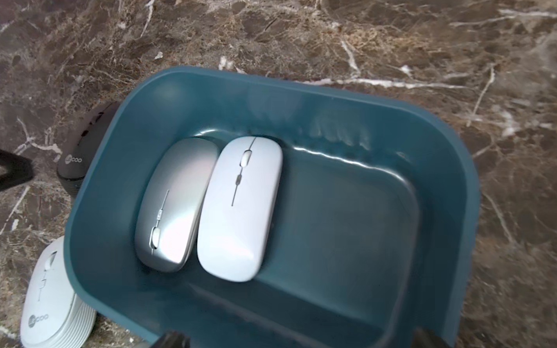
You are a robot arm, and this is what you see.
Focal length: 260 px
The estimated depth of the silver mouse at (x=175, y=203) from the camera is 221 mm.
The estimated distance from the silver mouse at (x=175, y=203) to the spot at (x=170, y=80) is 90 mm.
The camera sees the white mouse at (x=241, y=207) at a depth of 203 mm.
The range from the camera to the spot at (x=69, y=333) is 215 mm.
